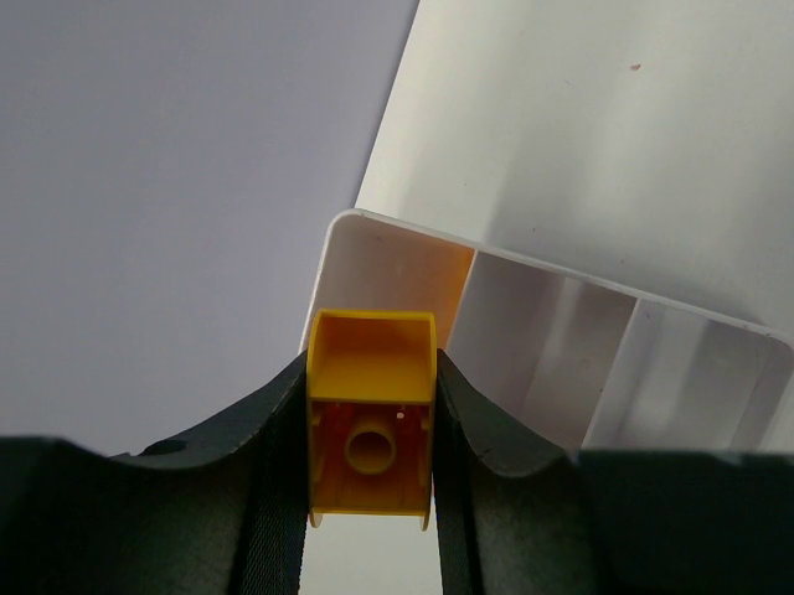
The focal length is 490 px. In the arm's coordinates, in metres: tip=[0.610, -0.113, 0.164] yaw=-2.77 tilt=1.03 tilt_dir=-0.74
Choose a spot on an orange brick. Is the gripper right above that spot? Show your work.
Orange brick: pixel (370, 366)
Going straight down, the gripper lands at: (506, 339)
Gap right in the picture ≈ 0.014 m (as if seen from straight overhead; perspective puts the point's pixel left of the landing spot)
Gap up in the picture ≈ 0.001 m
Picture right, in the arm's axes = (cos(yaw), sin(yaw)) = (cos(-2.77), sin(-2.77)) = (-0.932, -0.363)
Picture up, in the arm's axes = (-sin(yaw), cos(yaw)) = (0.363, -0.932)
Move = gap right · picture right + gap up · picture up = 0.014 · (-0.932, -0.363) + 0.001 · (0.363, -0.932) = (-0.013, -0.006) m
Goal = tip + move = (0.610, -0.113) + (-0.013, -0.006) = (0.597, -0.119) m
Distance to move = √((-0.013)² + (-0.006)²) = 0.014 m
Lined up (within 0.02 m)? 0.014 < 0.02, so yes
